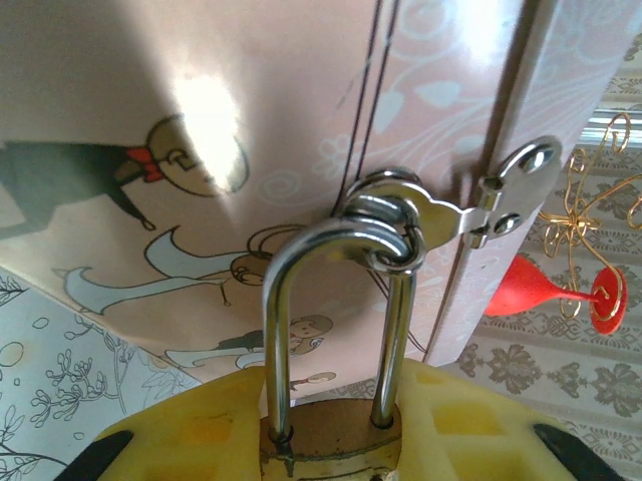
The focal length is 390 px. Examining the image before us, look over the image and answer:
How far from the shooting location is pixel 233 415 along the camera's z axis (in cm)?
6.9

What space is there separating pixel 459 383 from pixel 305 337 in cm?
3.7

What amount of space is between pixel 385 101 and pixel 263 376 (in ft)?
0.21

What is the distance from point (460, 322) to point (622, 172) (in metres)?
0.68

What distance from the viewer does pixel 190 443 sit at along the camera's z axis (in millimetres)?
62

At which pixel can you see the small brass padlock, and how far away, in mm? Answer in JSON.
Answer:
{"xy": [336, 441], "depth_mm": 74}

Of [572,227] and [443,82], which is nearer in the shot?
[443,82]

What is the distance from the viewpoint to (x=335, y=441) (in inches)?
2.93

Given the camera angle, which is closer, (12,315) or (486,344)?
(12,315)

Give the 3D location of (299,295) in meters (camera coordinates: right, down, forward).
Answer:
(-0.005, 0.011, 0.078)

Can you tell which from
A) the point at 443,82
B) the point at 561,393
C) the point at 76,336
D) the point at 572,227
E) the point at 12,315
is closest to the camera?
the point at 443,82

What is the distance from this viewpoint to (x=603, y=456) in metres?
0.49

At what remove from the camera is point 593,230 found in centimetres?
59.0

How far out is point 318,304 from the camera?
0.08 m

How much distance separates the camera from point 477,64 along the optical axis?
0.134 ft

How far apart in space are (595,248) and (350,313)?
0.64m

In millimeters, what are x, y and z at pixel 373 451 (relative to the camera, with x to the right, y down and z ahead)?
(9, 39, 73)

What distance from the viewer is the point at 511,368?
0.55 meters
